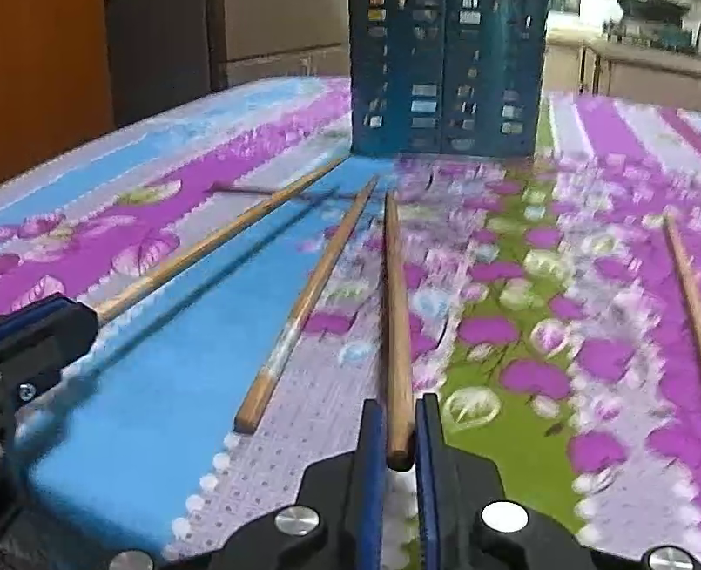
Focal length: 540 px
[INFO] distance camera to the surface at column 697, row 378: 0.163 m
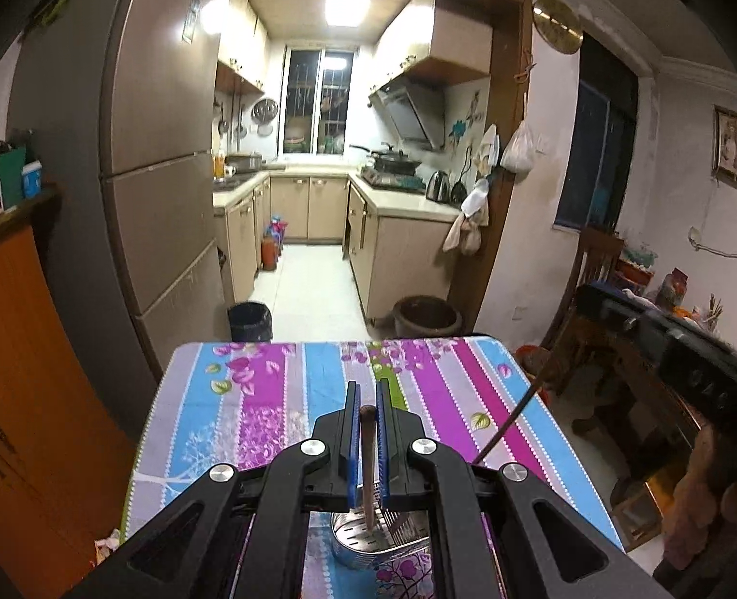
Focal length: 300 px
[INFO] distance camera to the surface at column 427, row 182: 2.074 m
